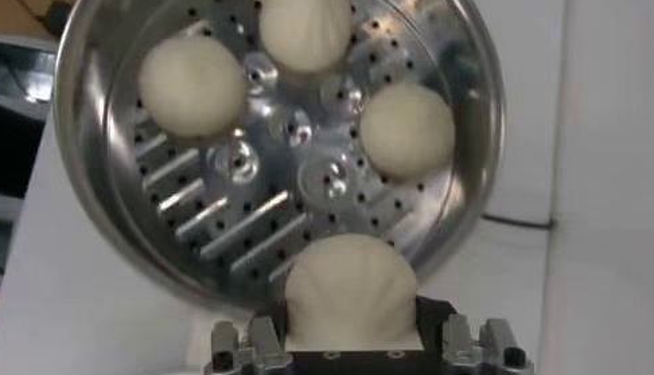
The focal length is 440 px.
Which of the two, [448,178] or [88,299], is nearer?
[448,178]

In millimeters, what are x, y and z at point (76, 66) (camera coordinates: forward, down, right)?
(290, -78, -162)

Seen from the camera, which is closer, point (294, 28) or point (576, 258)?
point (294, 28)

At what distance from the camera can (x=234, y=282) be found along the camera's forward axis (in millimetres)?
338

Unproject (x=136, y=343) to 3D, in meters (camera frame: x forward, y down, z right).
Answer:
(0.456, 0.163, -0.199)

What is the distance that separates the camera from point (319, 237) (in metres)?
0.352

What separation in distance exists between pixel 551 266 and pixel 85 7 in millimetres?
523

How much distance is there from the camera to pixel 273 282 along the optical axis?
0.343m

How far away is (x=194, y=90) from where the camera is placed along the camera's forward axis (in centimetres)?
31.5

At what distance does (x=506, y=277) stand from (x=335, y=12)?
0.357m

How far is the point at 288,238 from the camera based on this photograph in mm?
350

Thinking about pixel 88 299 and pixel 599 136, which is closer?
pixel 88 299

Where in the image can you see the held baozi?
[350,292]

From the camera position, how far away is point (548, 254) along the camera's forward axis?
0.522 metres

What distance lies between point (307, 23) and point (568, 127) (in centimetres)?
38.2

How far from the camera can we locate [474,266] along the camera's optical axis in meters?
0.511

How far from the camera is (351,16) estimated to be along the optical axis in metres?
0.390

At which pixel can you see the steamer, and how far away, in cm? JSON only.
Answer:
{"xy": [123, 7], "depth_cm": 32.7}

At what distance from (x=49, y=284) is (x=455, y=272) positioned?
17.40 inches
